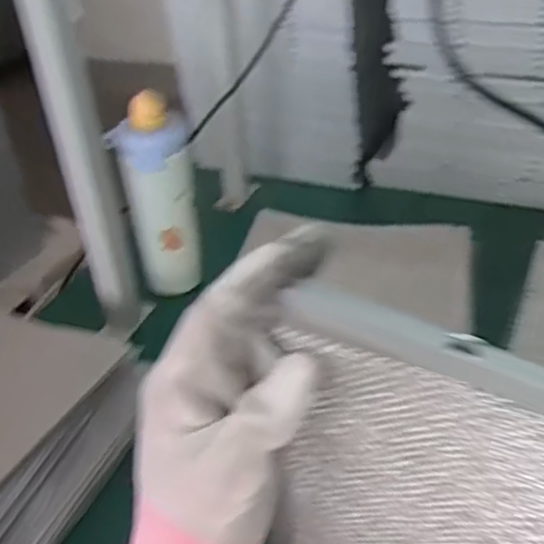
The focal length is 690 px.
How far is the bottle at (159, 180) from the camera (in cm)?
80.3
